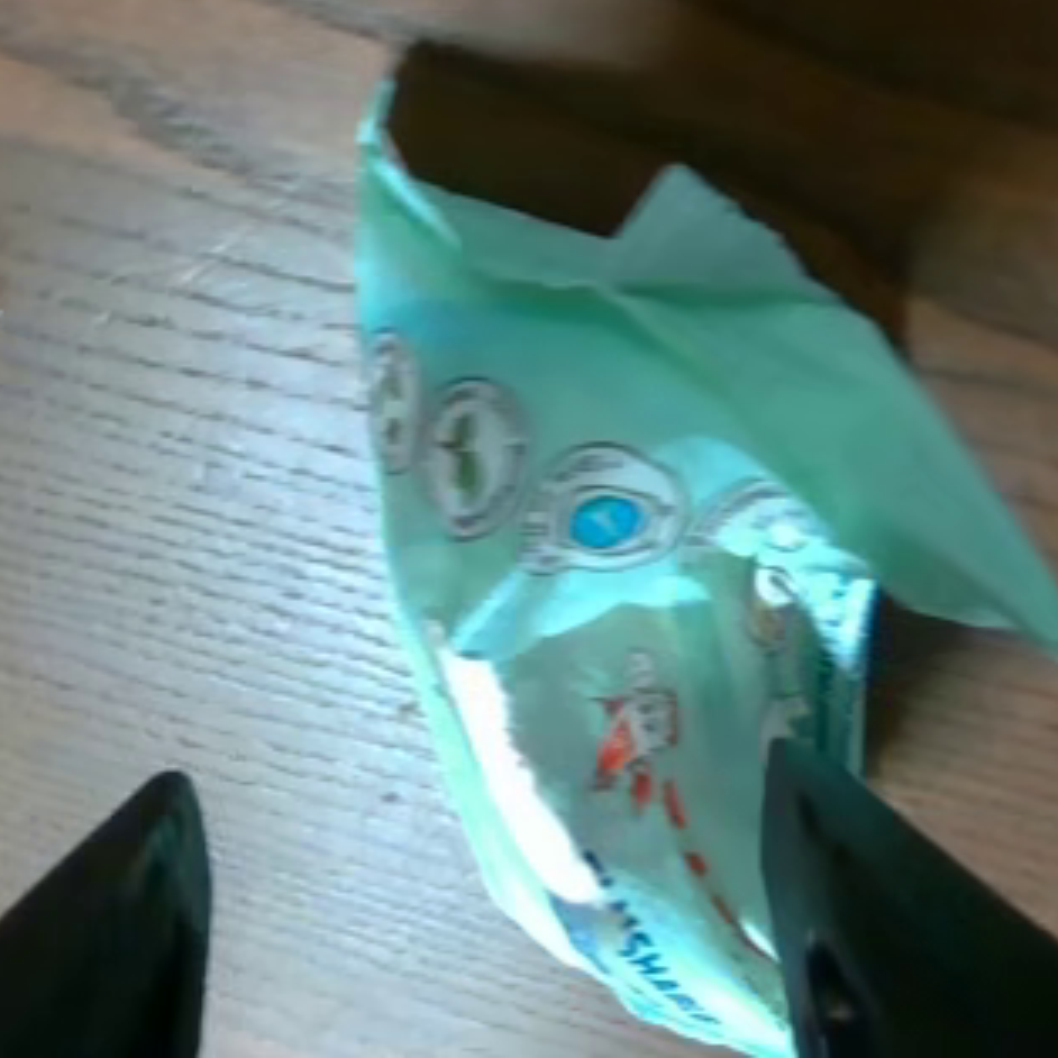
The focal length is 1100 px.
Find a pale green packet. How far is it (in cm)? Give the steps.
Position in the image: (675, 463)
Opposite edges: (446, 767), (805, 273)
Size in the image = sqrt((805 - 446)^2 + (767 - 273)^2) = 611 px
Actual size ≈ 6.0 cm
Depth = focal length * actual size / size in the image = 1100 * 6.0 / 611 = 10.8 cm
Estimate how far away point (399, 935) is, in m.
0.187
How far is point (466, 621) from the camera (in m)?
0.105
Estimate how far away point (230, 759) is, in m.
0.174
